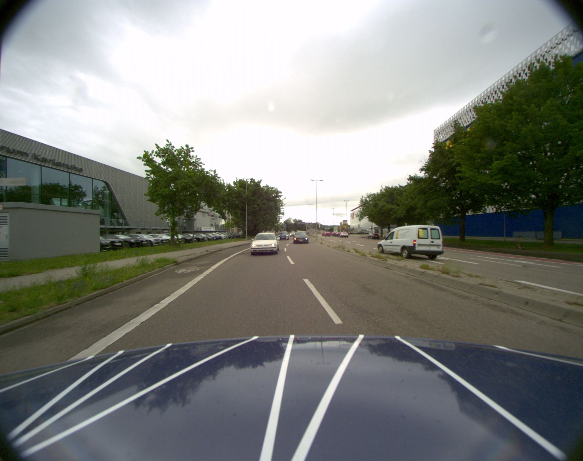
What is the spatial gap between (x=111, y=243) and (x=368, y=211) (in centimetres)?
5219

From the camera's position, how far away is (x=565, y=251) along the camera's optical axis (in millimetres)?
16386

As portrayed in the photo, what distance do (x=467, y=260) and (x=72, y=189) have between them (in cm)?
6285

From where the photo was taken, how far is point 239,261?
457 inches

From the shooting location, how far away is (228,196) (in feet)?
109

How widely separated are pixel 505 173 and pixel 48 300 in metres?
27.1

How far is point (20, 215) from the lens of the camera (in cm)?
956

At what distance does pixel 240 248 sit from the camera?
20.5 m

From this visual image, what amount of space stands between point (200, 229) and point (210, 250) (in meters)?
44.6

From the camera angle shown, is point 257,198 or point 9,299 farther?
point 257,198

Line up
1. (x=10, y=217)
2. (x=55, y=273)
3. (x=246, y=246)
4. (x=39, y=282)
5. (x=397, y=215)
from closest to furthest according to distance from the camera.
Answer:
(x=39, y=282)
(x=55, y=273)
(x=10, y=217)
(x=246, y=246)
(x=397, y=215)

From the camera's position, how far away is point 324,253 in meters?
13.9

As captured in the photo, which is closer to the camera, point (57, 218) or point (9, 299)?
point (9, 299)

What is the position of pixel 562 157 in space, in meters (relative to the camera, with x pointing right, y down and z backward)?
(22.31, -6.17, -16.93)

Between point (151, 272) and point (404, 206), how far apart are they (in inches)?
1627

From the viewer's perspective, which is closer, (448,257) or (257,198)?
(448,257)

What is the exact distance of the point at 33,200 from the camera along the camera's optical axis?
34.7m

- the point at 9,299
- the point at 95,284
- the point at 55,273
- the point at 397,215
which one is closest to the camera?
the point at 9,299

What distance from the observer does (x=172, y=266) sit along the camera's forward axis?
9.69 meters

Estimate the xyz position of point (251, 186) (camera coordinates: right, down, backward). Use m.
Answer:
(-7.02, -7.71, -34.54)

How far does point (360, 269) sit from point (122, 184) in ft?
131

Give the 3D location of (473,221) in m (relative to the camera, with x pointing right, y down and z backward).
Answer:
(38.68, -2.37, -43.74)

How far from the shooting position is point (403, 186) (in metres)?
47.7
